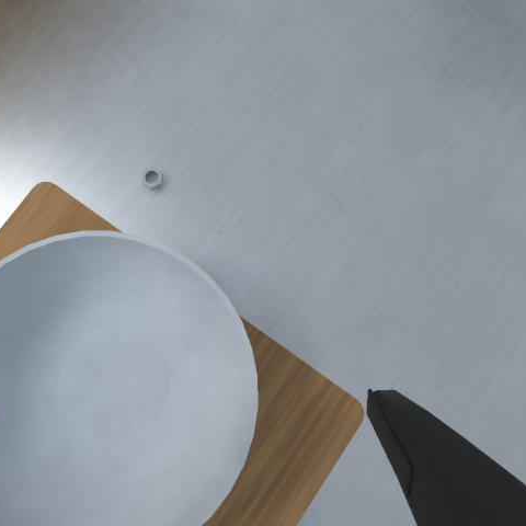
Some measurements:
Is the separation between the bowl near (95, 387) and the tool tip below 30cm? Yes
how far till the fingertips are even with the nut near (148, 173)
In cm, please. 18.5cm
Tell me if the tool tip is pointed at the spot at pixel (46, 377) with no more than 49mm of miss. No
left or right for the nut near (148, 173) Left
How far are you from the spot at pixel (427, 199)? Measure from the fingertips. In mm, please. 242mm
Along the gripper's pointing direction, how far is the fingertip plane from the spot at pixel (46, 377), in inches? 5.1in
